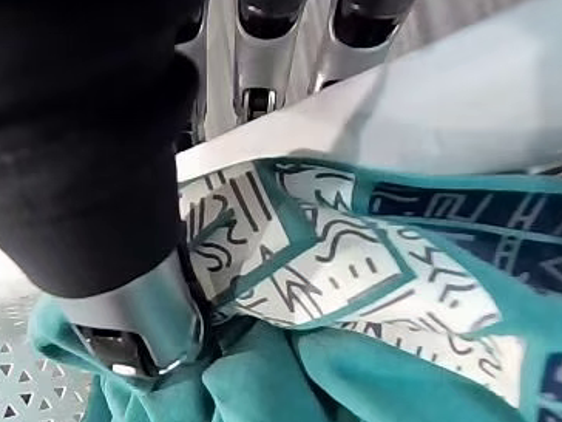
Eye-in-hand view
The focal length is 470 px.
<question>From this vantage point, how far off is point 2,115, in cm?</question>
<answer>4.4 cm.</answer>
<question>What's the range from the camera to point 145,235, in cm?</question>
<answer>6.5 cm.</answer>
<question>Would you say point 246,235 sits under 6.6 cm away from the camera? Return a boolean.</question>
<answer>False</answer>
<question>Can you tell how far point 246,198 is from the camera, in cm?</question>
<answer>10.2 cm.</answer>
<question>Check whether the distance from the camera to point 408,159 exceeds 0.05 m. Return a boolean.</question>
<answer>True</answer>
